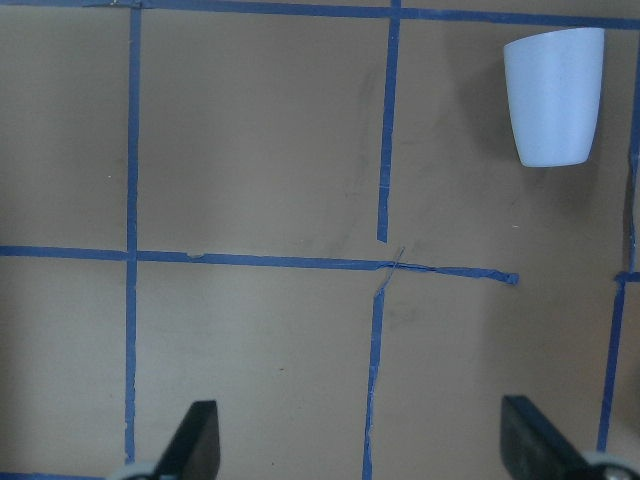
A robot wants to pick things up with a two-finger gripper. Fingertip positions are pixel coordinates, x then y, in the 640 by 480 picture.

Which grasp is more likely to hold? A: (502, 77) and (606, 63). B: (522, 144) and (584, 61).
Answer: A

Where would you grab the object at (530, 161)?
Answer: [[503, 109], [602, 97]]

